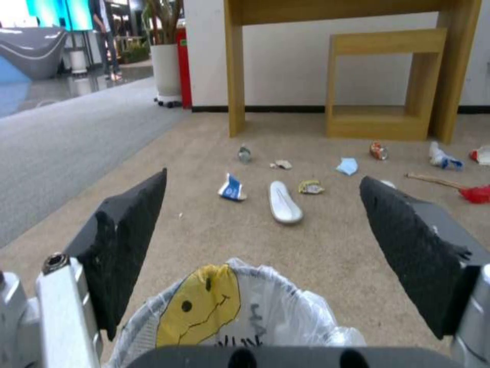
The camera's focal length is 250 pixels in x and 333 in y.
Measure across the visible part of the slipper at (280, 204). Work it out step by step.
Physical span ≈ 9.5 cm
Edges: (271, 211), (290, 198)
Span in the image = √((290 − 271)² + (211 − 198)²) = 23 px
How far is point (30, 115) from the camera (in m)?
2.714
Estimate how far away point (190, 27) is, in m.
2.199
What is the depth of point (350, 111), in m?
1.743
